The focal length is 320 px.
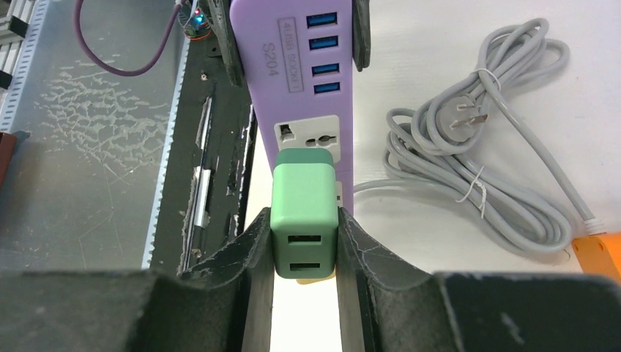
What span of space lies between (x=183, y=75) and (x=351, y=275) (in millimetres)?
438

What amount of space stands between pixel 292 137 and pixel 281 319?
9.11 inches

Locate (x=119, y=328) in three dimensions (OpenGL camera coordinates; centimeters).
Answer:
(-1.9, -1.5, -3.1)

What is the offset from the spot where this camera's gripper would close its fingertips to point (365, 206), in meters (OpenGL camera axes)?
(0.059, -0.013, -0.173)

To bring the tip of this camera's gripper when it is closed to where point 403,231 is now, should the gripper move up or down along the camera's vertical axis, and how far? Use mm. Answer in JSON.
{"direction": "down", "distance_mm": 36}

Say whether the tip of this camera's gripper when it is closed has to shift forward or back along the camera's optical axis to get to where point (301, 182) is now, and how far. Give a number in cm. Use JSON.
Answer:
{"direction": "back", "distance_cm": 2.5}

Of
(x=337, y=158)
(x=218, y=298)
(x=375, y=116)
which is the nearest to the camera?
(x=218, y=298)

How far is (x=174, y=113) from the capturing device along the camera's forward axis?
43.0 cm

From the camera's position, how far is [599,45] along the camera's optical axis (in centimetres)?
29.0

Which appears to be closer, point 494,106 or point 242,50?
point 242,50

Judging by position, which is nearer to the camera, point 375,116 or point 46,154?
point 375,116

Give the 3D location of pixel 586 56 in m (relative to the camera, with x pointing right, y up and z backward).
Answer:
(0.257, 0.111, -0.291)

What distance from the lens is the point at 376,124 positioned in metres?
0.339

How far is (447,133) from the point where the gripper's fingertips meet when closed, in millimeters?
152

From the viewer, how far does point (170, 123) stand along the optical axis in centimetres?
42.8

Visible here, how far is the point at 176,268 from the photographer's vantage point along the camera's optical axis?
371 mm

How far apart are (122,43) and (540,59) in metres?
0.563

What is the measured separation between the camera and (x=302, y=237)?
11.8cm

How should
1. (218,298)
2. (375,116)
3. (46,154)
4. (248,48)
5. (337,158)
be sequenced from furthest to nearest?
(46,154) > (375,116) > (337,158) > (248,48) > (218,298)

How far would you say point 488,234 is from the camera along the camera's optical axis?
0.280 metres

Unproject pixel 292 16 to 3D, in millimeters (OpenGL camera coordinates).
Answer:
(-6, 62, -121)

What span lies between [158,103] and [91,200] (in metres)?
0.165

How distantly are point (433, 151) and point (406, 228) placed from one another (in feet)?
0.277

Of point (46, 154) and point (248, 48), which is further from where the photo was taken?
point (46, 154)

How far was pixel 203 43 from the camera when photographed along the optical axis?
1.444 ft

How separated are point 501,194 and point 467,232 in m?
0.052

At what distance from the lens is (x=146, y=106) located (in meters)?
0.450
